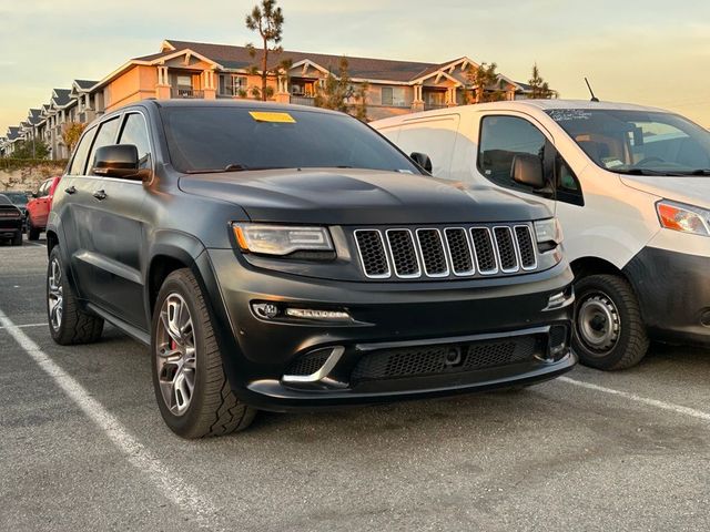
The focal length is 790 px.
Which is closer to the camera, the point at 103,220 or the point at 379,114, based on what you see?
the point at 103,220

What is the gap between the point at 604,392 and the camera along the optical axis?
4.69 meters

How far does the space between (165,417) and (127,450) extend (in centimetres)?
28

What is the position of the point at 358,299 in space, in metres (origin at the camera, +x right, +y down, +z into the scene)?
(0.02, 0.14, 3.26)

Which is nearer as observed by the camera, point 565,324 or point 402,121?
point 565,324

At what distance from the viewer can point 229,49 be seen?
2469 inches

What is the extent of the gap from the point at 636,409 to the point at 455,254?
1607mm

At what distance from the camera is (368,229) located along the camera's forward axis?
11.1 feet

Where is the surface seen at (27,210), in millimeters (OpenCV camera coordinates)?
(-9917, -1695, 23766)

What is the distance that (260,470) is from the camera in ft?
11.3

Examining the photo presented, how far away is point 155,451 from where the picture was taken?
12.1 feet

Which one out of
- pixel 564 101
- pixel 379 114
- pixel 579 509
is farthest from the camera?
pixel 379 114

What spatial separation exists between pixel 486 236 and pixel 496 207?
0.19m

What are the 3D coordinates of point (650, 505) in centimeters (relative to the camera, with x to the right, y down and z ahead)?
(115, 93, 304)

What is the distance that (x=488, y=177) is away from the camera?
250 inches

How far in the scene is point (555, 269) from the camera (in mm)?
3918

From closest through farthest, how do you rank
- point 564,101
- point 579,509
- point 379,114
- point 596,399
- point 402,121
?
1. point 579,509
2. point 596,399
3. point 564,101
4. point 402,121
5. point 379,114

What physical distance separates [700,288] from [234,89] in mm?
57909

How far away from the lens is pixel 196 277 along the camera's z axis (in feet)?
11.7

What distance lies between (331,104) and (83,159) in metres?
39.6

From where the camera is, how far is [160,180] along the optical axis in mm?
4242

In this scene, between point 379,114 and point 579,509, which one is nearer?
point 579,509

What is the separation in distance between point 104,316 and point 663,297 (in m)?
3.53
